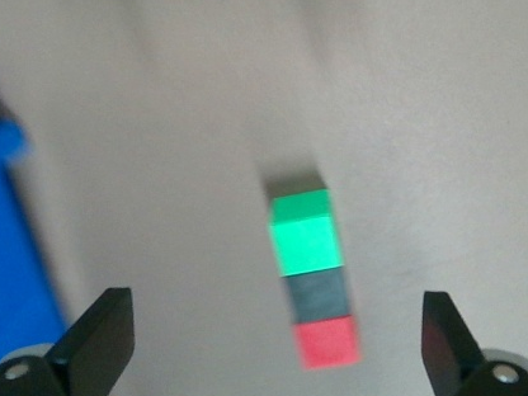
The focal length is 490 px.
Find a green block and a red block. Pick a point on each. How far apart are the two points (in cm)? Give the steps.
Green block: pixel (301, 222), depth ~ 26.9 cm
Red block: pixel (326, 343), depth ~ 29.7 cm
Offset across the image ~ 8.0 cm
Depth offset = 29.7 - 26.9 = 2.8 cm
Total distance = sqrt(offset across the image**2 + depth offset**2) = sqrt(8.0**2 + 2.8**2) = 8.5 cm
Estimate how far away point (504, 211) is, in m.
0.312
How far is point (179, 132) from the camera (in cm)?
30.1
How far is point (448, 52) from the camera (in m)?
0.284
